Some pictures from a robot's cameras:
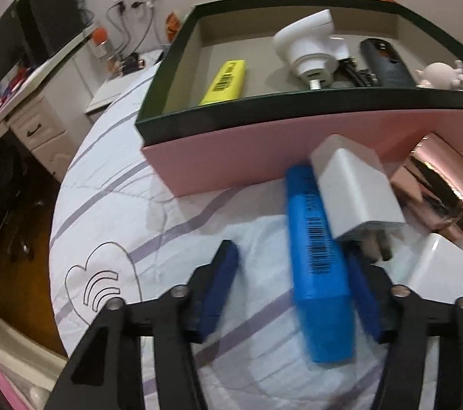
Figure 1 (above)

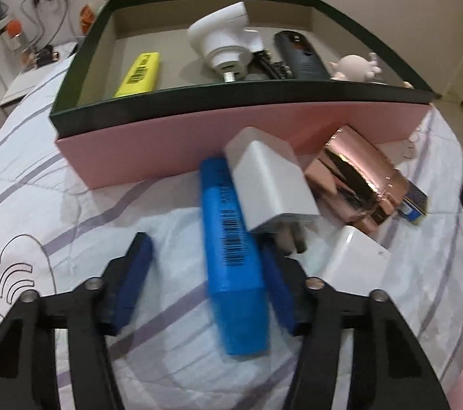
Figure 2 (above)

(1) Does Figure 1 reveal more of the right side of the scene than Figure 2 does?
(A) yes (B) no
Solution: (B) no
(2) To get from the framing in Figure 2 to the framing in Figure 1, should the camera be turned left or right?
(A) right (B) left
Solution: (B) left
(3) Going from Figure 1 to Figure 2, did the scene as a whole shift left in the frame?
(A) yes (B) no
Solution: (A) yes
